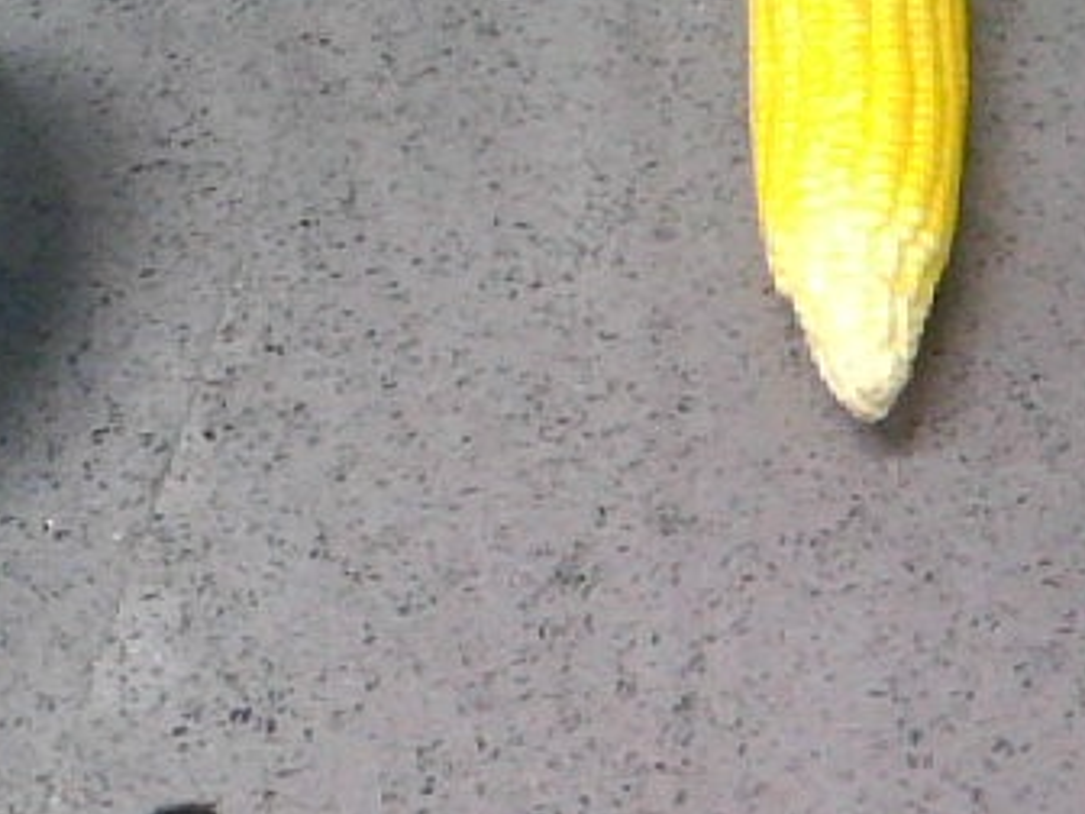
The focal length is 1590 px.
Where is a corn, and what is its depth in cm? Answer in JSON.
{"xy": [857, 24], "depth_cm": 32.7}
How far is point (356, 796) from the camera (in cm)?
27.8
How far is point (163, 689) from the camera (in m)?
0.291
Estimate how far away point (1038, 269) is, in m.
0.348
